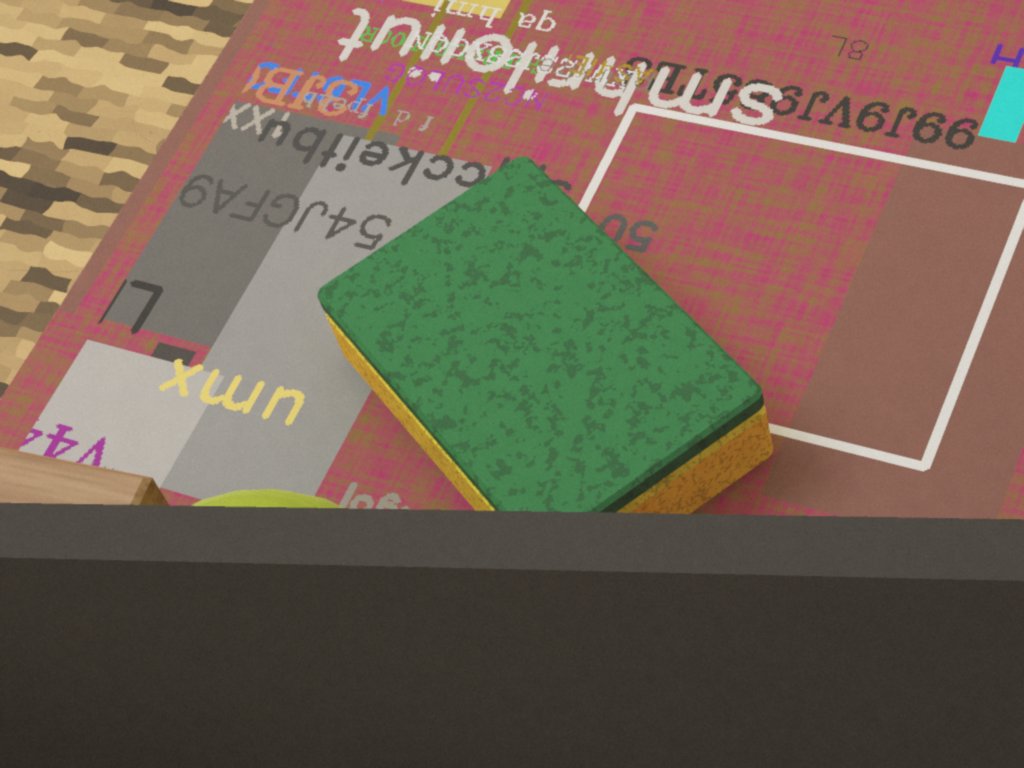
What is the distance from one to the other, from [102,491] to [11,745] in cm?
18.8

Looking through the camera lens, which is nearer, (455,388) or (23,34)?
(455,388)

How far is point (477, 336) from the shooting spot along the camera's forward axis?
1.629 feet

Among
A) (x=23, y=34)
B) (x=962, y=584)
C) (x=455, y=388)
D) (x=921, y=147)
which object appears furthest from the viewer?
(x=23, y=34)

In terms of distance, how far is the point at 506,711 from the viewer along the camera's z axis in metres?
0.258

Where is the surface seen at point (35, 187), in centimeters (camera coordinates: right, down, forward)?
(-39.8, -16.4, 187.3)

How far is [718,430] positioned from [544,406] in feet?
0.125

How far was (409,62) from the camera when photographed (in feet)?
1.919

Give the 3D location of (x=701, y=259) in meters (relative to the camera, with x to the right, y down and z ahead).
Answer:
(0.045, -0.029, 0.529)

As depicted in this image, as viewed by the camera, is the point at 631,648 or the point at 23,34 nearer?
the point at 631,648

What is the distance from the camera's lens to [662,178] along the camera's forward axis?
54.5cm

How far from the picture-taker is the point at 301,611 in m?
0.245

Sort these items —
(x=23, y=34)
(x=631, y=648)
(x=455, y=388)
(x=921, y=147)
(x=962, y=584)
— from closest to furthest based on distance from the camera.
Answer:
1. (x=962, y=584)
2. (x=631, y=648)
3. (x=455, y=388)
4. (x=921, y=147)
5. (x=23, y=34)

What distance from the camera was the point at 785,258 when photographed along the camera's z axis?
52.4cm

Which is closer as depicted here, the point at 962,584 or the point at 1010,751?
the point at 962,584

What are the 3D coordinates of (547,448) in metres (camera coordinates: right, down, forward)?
(0.008, 0.014, 0.476)

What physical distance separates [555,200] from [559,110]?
0.057 m

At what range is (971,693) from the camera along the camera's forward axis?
0.783 ft

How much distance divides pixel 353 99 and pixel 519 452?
0.471ft

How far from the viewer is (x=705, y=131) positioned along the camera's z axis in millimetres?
551

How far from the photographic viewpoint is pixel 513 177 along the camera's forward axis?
1.710 feet
